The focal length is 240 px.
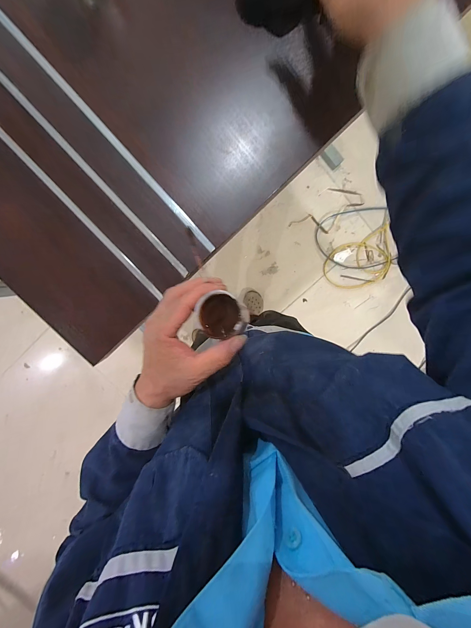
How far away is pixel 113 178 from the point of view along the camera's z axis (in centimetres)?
32.0

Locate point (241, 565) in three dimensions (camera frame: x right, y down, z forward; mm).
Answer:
(3, 142, 138)

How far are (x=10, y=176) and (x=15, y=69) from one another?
126 millimetres

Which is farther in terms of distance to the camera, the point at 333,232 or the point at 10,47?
the point at 333,232

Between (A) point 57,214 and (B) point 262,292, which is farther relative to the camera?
(B) point 262,292

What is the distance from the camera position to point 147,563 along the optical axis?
170 mm

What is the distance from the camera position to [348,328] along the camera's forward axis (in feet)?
4.442

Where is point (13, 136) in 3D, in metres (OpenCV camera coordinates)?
(-0.286, -0.229, 0.314)

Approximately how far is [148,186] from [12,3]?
0.826ft

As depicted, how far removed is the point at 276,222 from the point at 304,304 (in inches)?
18.04

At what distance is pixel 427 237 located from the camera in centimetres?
23.5

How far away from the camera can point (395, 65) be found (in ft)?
0.649

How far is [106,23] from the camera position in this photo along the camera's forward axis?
302mm

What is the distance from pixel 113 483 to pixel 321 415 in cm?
24.2

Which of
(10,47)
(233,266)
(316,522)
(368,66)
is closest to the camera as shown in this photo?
(316,522)

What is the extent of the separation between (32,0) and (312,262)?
118.9 cm

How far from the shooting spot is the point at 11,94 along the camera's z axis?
0.304 metres

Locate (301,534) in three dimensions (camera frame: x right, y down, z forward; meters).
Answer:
(0.042, 0.141, 0.156)

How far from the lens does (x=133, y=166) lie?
1.035ft

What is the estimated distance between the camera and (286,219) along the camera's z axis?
124.3cm

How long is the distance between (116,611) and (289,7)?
1.841 feet

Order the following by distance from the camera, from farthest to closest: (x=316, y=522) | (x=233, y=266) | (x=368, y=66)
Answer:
(x=233, y=266) > (x=368, y=66) > (x=316, y=522)

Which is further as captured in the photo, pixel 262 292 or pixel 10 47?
pixel 262 292
